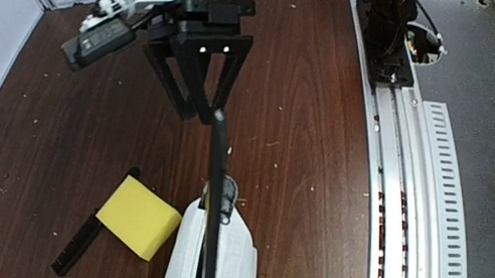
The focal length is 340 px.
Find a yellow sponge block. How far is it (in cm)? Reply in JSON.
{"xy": [133, 214], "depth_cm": 40.0}
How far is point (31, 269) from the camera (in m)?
0.43
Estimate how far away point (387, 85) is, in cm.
43.4
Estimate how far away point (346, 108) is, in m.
0.44
